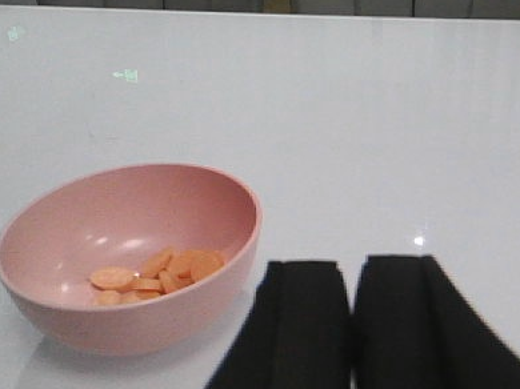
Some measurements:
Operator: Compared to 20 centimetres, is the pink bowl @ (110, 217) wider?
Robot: No.
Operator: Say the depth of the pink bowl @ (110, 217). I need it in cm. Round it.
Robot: Close to 40 centimetres.
